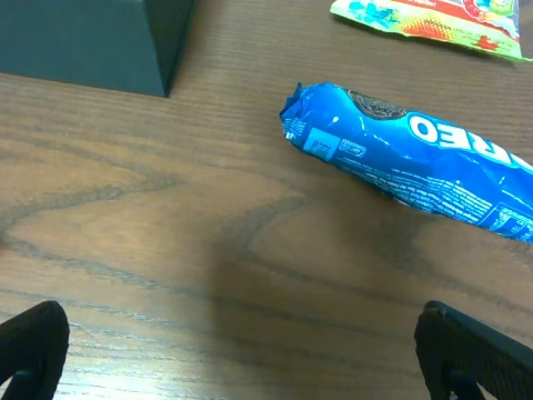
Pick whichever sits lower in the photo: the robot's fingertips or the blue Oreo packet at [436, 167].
The robot's fingertips.
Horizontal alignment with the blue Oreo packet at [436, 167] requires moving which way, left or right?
Right.
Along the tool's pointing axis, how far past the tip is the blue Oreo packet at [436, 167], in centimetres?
Roughly 11.0 cm.
